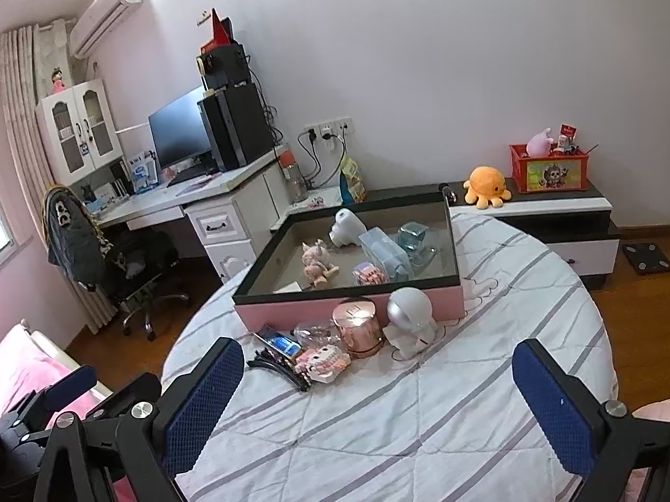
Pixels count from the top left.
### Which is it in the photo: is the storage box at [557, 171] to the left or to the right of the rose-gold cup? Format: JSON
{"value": "right"}

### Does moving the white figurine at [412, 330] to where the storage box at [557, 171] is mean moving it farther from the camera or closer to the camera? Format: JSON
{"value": "farther"}

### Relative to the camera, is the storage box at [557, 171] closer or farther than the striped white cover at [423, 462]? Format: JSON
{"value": "farther"}

